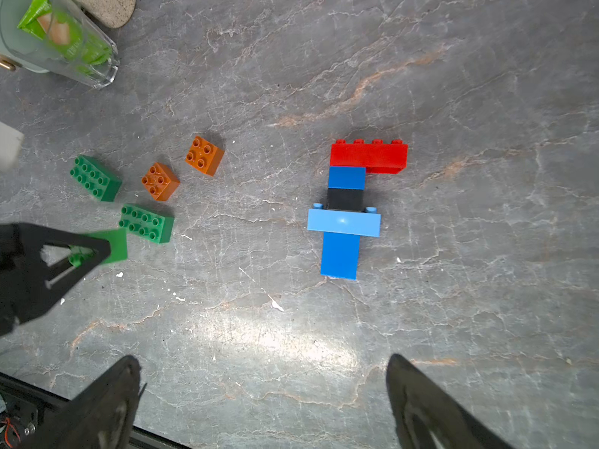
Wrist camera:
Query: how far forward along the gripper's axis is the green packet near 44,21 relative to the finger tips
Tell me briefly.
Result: About 28.7 centimeters.
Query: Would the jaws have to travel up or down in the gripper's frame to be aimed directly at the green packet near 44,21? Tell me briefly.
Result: It's up in the gripper's frame.
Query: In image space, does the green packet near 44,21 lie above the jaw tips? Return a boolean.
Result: True.
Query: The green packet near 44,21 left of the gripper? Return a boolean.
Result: True
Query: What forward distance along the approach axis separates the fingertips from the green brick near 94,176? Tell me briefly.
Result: 25.3 centimeters.
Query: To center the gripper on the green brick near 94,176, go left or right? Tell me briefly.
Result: Left, no doubt.
